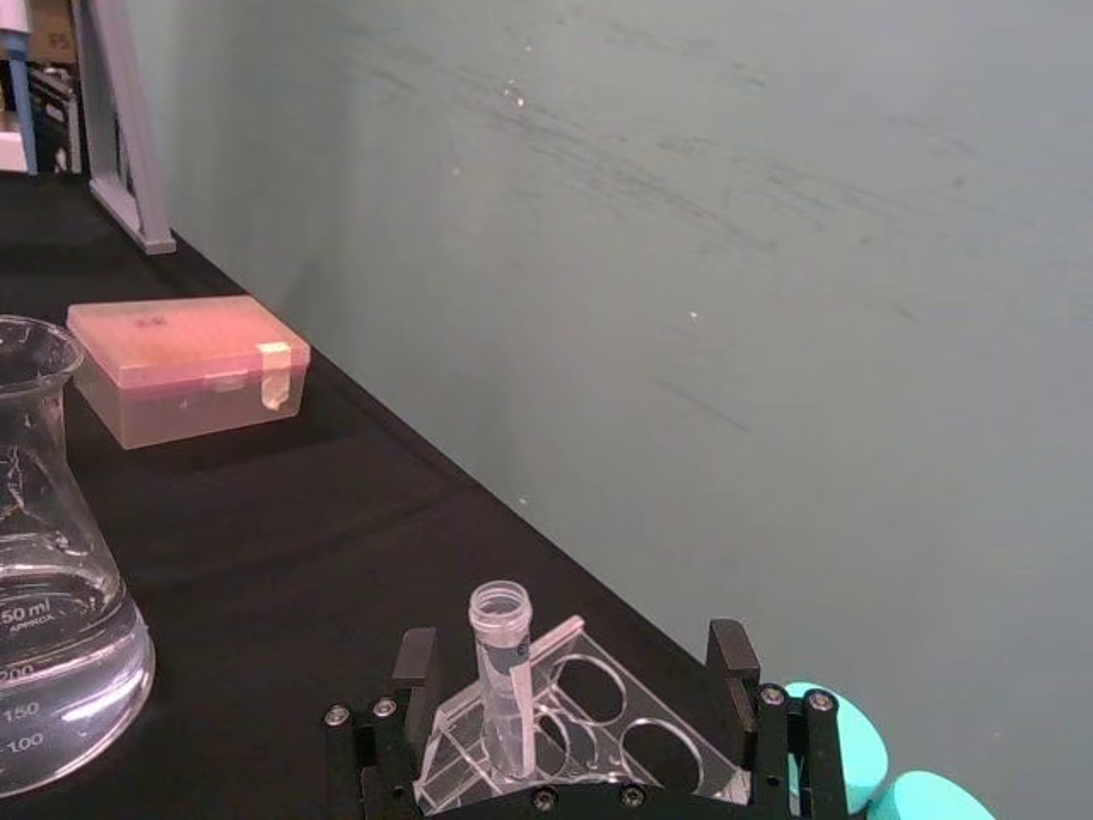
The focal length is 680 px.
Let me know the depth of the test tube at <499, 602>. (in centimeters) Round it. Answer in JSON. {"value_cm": 21}
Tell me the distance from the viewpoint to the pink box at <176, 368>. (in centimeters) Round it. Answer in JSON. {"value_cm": 38}
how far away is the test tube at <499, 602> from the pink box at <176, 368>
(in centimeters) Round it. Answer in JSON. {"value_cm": 28}
